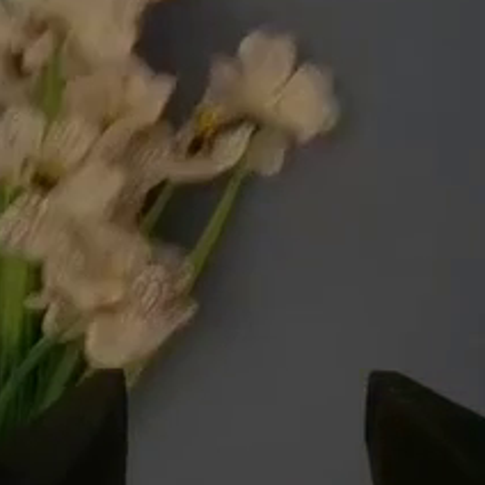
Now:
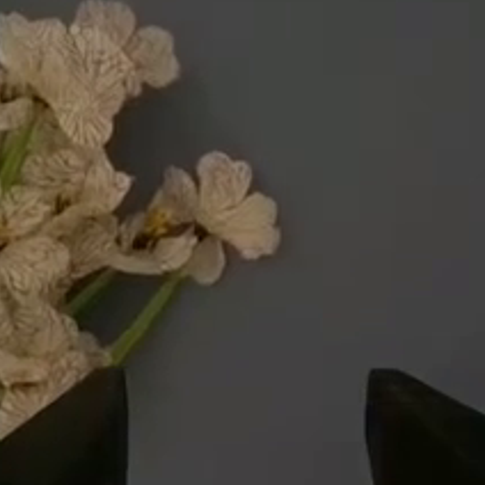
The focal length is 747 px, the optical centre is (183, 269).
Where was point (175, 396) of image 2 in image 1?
[263, 292]
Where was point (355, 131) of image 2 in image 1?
out of view
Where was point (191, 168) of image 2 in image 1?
[232, 56]
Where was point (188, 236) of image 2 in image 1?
[243, 130]
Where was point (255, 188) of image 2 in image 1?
[302, 61]
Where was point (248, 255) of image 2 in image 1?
[305, 136]
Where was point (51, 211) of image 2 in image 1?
[98, 133]
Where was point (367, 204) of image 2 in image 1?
[423, 51]
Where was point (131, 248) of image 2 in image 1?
[188, 153]
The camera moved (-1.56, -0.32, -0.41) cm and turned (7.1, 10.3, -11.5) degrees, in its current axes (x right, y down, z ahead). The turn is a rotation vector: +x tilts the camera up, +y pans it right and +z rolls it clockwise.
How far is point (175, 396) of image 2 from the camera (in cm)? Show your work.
Same point in image 1: (263, 292)
Lens distortion: small
Corrected for the turn = (263, 292) rotated by (-7.1, -10.3, 11.5) degrees = (114, 387)
Shift in x = 114 - 175 = -61 px
Pixels from centre = 114 - 183 = -69 px
Depth = (focal length × move right - pixels from centre × move ahead) / shift = (747 × (-1.56) - (-69) × (-0.41)) / (-61) = (-1165.32 - 28.29) / (-61) = -1193.61 / (-61) = 19.6 cm
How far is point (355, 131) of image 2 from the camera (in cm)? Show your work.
Same point in image 1: out of view, so can't triangulate
Depth ≈ 18.7 cm
